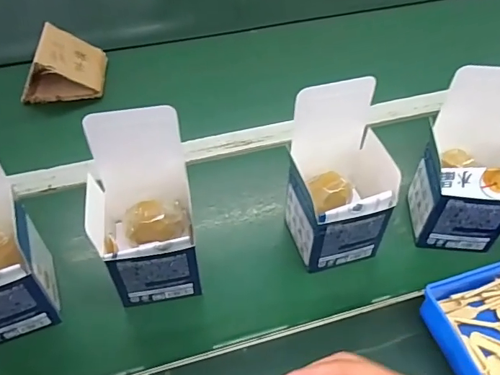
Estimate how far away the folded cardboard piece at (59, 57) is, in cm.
68.5
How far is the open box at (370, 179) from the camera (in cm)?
46.1
